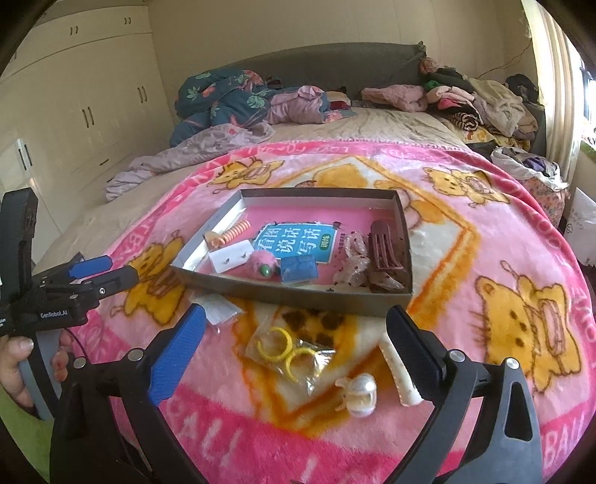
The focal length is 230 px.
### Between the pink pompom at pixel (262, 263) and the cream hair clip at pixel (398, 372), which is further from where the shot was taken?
pink pompom

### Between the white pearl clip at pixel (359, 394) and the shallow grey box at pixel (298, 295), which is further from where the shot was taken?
shallow grey box

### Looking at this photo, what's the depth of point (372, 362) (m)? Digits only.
0.194

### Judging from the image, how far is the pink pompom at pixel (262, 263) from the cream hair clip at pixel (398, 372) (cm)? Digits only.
19.3

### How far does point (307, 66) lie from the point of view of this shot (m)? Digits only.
1.565

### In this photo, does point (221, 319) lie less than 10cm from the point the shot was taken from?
no

